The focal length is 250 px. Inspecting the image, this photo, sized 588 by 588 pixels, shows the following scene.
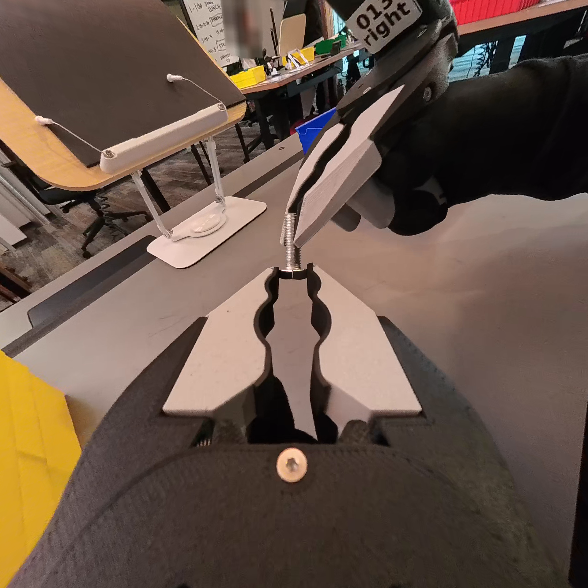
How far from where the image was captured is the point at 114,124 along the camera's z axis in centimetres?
34.3

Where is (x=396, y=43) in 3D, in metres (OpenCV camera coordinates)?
(0.070, -0.172, 0.169)

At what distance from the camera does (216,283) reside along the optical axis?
0.373 meters

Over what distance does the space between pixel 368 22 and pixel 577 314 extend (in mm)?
288

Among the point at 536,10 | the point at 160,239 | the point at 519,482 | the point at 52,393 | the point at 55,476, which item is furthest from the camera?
the point at 536,10

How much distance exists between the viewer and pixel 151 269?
44.8 cm

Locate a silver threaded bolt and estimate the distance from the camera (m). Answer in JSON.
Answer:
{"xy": [288, 242], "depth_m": 0.144}

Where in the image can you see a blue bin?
[313,133]

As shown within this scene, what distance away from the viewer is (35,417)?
21.2 cm

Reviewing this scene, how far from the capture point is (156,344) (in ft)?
1.035

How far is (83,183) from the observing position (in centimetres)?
31.6

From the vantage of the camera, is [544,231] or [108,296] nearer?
[544,231]

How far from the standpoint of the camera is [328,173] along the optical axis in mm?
133

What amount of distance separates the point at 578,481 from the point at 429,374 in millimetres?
181

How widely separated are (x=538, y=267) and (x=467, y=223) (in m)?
0.104

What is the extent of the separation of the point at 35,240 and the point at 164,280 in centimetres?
381.2

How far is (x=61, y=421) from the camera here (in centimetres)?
24.4

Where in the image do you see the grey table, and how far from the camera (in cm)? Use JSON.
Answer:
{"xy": [445, 302], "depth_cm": 25.9}

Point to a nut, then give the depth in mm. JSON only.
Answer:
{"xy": [292, 275], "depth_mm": 142}

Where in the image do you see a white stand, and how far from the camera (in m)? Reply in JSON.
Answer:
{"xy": [206, 229], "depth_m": 0.484}

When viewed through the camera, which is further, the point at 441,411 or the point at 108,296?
the point at 108,296

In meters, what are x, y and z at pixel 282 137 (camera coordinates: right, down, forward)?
(-0.136, -1.803, 2.851)
